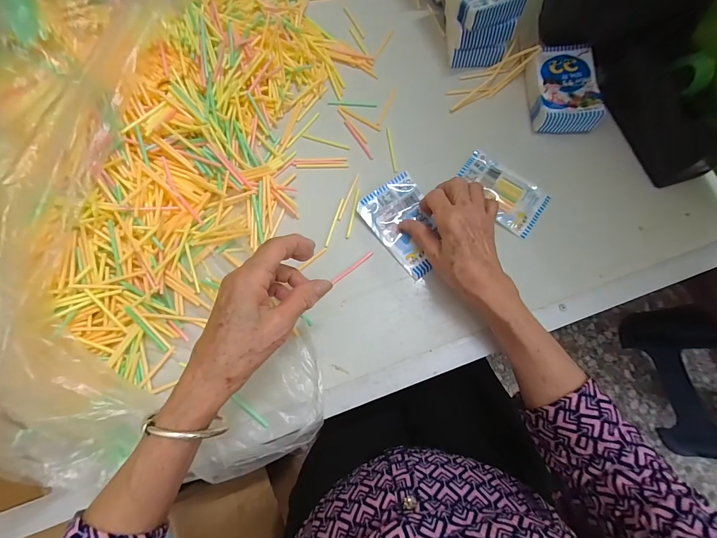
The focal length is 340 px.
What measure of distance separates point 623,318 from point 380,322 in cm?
95.2

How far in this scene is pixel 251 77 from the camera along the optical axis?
16.55 inches

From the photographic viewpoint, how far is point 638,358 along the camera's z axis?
38.11 inches

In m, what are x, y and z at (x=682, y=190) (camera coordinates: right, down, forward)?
(0.371, -0.090, 0.390)

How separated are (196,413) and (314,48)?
0.456 meters

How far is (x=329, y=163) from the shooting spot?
1.369 feet

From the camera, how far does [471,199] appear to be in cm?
35.3

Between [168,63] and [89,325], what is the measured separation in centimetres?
30.3

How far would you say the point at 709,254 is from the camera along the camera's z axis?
0.365 meters

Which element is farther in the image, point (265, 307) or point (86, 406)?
point (86, 406)

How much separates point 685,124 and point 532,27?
0.770 feet

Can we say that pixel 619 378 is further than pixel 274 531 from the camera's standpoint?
Yes

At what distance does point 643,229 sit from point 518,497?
32.0 centimetres

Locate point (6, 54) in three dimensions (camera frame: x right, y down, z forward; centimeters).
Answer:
(-33.2, -20.2, 32.0)

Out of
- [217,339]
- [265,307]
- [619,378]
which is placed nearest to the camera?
[217,339]

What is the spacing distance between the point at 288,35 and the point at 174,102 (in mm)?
177

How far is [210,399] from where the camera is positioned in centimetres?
22.3

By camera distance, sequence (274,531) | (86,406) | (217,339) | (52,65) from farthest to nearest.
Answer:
1. (274,531)
2. (52,65)
3. (86,406)
4. (217,339)

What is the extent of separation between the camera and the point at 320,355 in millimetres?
350

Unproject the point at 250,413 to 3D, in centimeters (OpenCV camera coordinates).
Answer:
(-10.7, 14.3, 33.6)

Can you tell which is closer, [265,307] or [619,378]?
[265,307]

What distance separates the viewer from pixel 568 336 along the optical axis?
973 mm

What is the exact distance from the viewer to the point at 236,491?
17.97 inches
